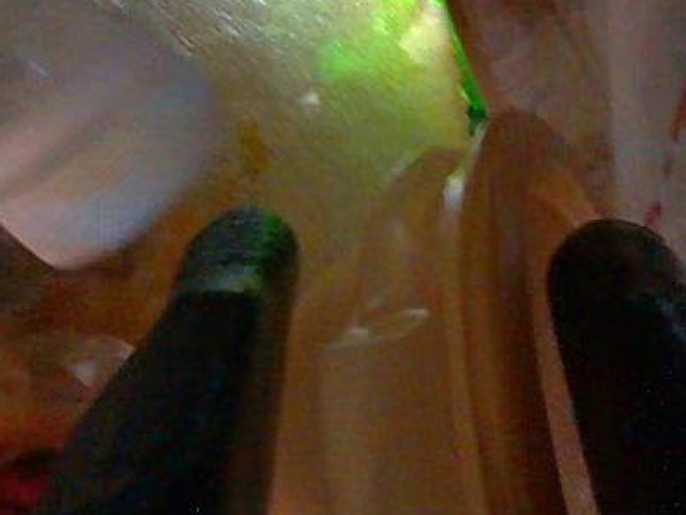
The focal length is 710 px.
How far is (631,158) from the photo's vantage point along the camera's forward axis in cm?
23.1

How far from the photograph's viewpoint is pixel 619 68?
0.214 m

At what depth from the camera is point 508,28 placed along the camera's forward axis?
23.2 cm

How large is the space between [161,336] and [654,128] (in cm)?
20.3

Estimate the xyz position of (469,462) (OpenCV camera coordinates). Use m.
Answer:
(0.015, 0.025, 0.086)

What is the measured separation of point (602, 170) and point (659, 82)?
35mm

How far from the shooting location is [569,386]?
0.088 meters

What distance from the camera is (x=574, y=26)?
0.216 metres

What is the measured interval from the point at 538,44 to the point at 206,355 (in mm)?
195

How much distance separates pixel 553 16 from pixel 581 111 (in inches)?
1.31

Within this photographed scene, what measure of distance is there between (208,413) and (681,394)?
0.043 meters

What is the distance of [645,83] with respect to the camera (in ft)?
0.707

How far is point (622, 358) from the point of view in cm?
7.5

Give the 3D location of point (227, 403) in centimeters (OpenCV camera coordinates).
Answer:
(-1.0, 1.3, 6.3)

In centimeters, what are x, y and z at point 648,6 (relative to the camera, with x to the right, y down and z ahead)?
(9.0, -7.4, 20.0)

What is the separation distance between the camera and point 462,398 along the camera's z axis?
0.089m

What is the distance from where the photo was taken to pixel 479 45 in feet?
0.795
